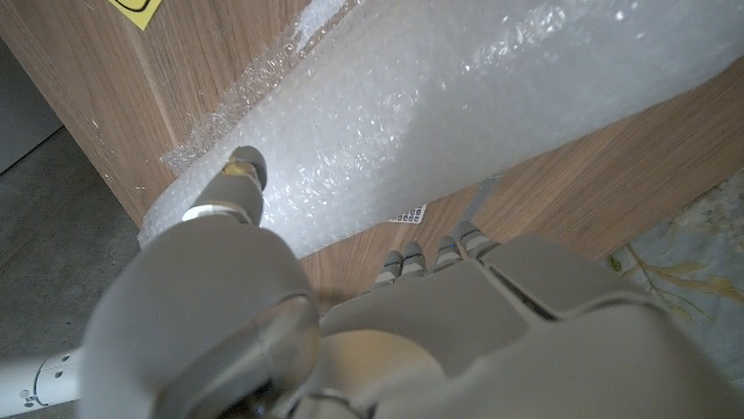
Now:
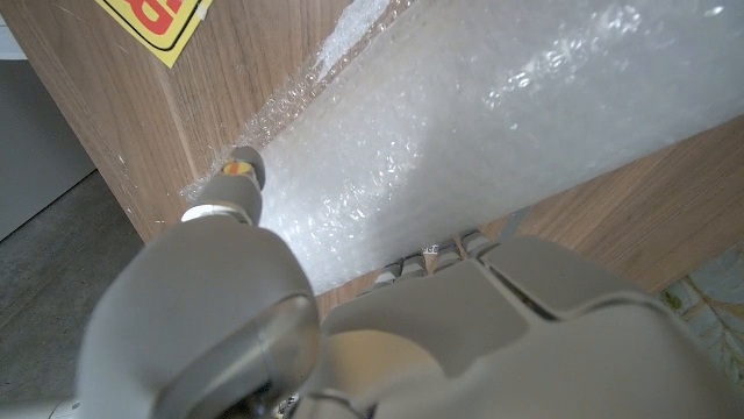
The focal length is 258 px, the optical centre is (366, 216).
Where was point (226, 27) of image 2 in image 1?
out of view
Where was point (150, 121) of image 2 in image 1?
[124, 85]
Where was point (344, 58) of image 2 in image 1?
[322, 30]
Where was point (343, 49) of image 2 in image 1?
[321, 20]
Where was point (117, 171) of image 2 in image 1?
[92, 136]
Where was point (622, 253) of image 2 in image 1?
[575, 223]
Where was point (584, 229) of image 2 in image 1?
[543, 202]
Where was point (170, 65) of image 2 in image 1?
[142, 27]
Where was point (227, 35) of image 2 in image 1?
out of view
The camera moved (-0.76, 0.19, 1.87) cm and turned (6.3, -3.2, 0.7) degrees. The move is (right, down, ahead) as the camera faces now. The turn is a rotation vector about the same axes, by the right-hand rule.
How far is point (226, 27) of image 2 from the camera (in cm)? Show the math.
Match in image 1: out of view, so can't triangulate
Depth by eye ≈ 20.1 cm
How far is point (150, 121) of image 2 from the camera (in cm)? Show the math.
Match in image 1: (124, 85)
Lens distortion: small, but non-square pixels can throw off triangulation
Depth by eye ≈ 25.5 cm
